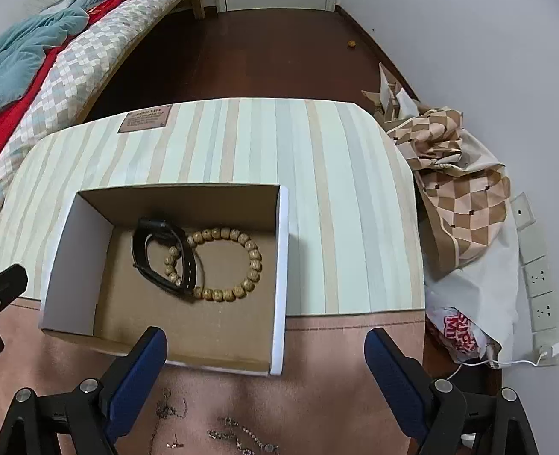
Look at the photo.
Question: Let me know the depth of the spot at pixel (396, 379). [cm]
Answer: 7.4

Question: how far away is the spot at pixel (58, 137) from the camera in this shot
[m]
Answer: 0.304

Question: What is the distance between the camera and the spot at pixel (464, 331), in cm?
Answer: 44.3

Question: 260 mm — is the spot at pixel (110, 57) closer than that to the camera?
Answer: No.

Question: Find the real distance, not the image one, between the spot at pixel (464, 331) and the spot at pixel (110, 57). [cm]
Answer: 109.7

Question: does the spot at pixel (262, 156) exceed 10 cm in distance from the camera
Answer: Yes.

